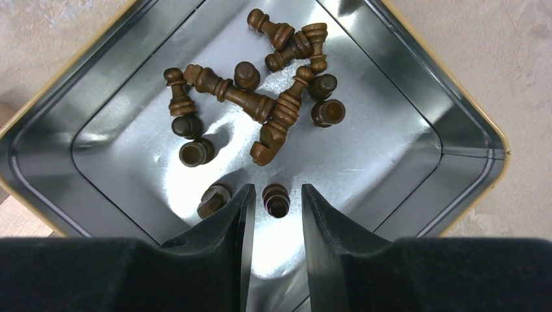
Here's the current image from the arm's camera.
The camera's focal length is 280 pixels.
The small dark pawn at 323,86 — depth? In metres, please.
0.155

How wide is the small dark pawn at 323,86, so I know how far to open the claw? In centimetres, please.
1.4

